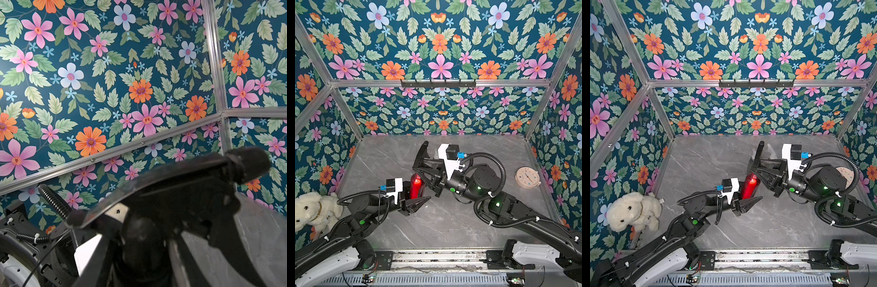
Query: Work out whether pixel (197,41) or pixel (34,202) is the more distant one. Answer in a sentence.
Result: The more distant is pixel (197,41).
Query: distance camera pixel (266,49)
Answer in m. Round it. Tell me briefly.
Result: 0.56 metres or so.
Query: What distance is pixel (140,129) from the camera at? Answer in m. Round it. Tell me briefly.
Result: 0.69 metres or so.
